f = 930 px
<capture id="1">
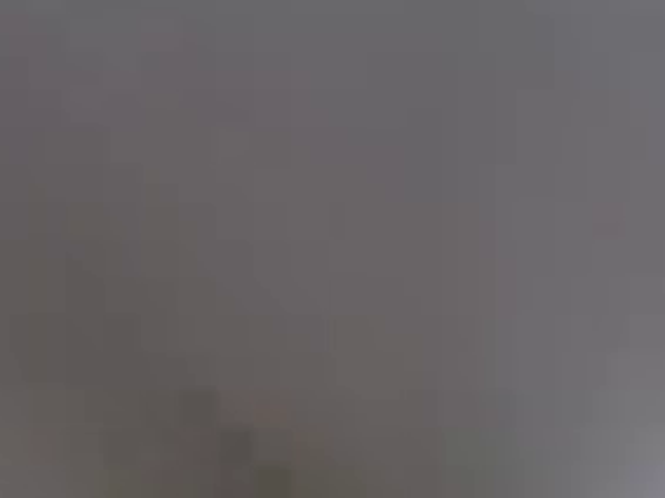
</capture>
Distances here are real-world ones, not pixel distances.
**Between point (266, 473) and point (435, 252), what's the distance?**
2.5 cm

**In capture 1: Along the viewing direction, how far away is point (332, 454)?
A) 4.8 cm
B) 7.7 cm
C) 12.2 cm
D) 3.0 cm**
B

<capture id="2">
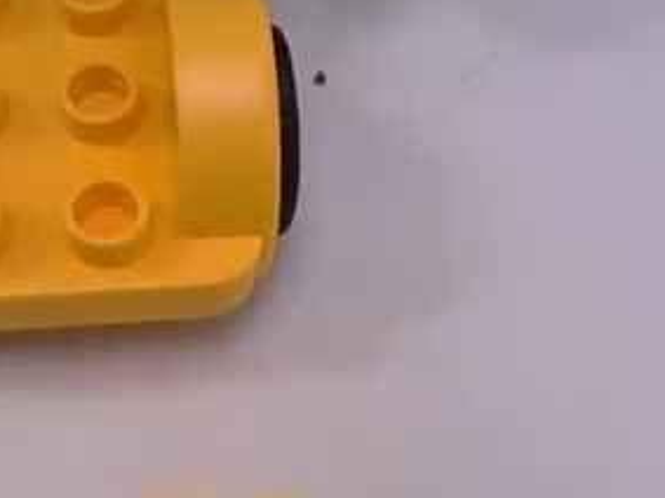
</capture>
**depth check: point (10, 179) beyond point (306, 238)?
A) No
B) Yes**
A

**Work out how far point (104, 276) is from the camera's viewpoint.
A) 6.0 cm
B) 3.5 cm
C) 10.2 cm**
C

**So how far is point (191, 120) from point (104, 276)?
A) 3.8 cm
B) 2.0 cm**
B

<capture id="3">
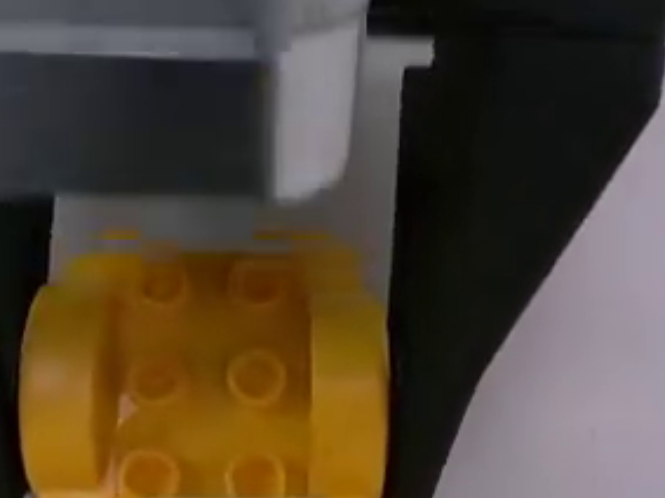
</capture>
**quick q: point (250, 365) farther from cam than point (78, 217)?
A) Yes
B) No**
B

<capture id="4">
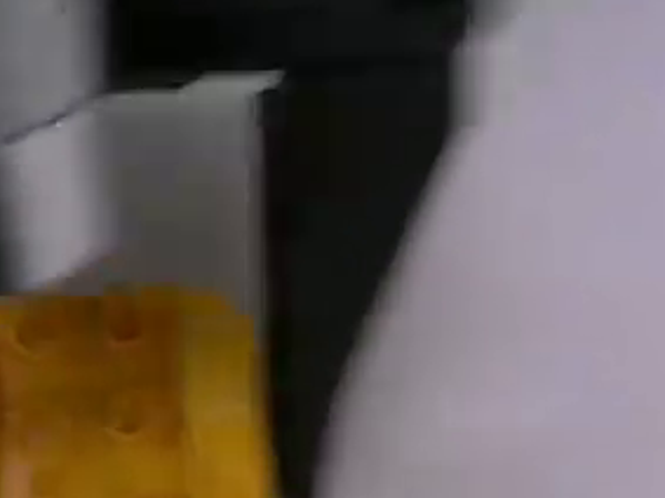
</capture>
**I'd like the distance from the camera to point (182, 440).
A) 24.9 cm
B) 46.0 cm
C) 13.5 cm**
C

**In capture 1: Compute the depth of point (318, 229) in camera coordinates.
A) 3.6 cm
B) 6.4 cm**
B

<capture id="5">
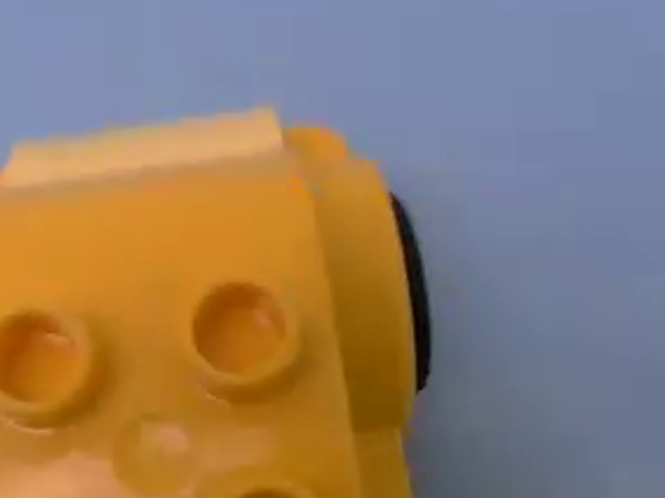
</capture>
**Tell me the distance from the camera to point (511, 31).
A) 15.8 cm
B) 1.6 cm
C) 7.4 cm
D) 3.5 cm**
A

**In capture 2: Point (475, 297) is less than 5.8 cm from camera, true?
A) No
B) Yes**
A

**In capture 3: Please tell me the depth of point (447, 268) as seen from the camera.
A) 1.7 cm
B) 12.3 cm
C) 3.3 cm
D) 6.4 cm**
B

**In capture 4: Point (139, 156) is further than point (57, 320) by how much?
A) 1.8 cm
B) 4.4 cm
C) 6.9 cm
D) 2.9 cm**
B

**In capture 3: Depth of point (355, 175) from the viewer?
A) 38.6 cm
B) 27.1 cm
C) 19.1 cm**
C

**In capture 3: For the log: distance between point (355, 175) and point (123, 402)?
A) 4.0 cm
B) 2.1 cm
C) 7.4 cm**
C

